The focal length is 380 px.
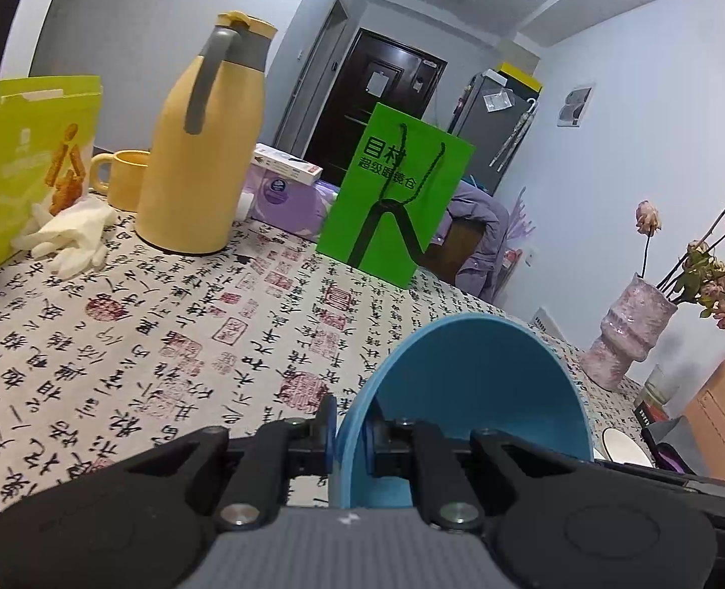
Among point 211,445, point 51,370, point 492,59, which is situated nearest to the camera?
point 211,445

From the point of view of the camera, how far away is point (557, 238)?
1837mm

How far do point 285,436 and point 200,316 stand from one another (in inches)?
12.54

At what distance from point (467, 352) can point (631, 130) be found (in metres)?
1.923

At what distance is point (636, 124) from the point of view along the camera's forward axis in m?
1.321

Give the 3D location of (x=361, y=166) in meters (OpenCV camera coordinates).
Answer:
(0.000, -0.211, 0.594)

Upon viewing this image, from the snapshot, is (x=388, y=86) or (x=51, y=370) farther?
(x=388, y=86)

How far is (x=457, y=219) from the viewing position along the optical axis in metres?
1.309

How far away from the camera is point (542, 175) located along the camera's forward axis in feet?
7.446

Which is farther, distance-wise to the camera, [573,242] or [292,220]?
[573,242]

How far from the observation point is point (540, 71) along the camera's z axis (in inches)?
114.35

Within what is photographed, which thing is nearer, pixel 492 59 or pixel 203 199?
pixel 203 199

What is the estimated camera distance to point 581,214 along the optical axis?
1.660 metres

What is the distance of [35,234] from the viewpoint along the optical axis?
0.997 ft

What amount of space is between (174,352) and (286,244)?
1.154ft

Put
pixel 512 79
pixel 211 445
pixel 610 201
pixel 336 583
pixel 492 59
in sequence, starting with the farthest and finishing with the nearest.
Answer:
pixel 492 59 > pixel 512 79 > pixel 610 201 > pixel 211 445 > pixel 336 583

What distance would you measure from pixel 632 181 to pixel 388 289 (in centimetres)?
141.5

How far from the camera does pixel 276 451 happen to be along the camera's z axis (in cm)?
8.2

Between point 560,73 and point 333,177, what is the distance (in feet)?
10.334

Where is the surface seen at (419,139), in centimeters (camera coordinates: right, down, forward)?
(9.4, -25.0, 56.7)

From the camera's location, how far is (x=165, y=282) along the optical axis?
0.395 meters

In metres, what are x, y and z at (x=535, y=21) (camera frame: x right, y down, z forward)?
(1.609, -2.530, 2.494)

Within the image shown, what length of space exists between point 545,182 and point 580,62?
112.3 centimetres
